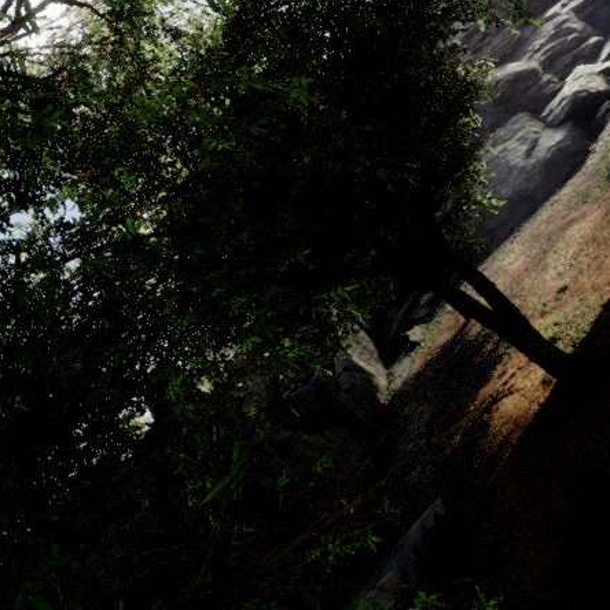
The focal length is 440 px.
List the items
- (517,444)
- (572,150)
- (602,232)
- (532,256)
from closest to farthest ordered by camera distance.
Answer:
(517,444), (602,232), (532,256), (572,150)

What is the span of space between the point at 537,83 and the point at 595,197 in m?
10.1

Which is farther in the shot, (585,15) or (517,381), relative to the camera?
(585,15)

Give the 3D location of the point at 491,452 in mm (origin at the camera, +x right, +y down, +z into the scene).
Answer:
(3918, 3093, 9531)

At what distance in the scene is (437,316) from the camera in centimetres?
2073

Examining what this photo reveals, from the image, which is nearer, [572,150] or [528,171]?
[572,150]

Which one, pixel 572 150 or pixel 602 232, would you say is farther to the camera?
pixel 572 150

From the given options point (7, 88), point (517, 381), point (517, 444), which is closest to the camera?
point (7, 88)

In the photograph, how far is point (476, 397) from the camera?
39.1ft

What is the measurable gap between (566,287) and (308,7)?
955 cm

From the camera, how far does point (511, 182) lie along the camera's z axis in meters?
19.7

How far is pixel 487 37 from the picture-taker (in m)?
22.9

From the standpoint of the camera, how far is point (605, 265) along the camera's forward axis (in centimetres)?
1069

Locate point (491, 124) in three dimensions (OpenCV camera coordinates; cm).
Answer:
(967, -944, 2251)

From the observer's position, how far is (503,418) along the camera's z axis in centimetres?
1008

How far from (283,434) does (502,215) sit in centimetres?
1461

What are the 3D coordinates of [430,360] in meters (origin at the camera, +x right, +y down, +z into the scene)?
(4.83, 2.11, 17.17)

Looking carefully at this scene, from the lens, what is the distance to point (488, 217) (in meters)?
20.6

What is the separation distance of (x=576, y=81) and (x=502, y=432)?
16.5 m

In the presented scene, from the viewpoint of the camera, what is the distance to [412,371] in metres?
18.1

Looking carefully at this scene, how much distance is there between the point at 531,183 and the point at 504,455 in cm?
1412

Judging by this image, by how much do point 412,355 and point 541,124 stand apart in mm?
12069

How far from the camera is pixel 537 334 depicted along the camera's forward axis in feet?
28.2
